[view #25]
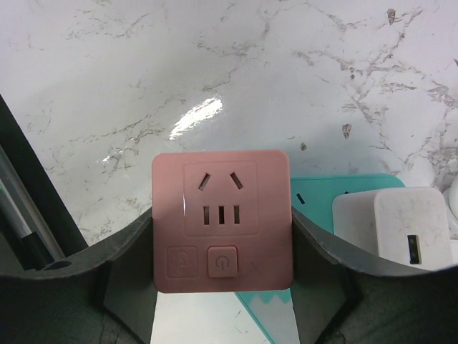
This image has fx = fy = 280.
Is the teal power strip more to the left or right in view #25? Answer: right
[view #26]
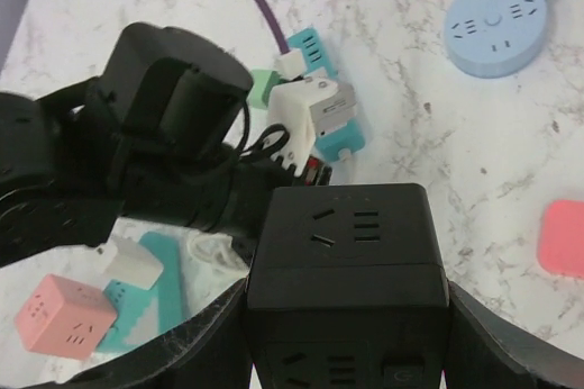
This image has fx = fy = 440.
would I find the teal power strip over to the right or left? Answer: left
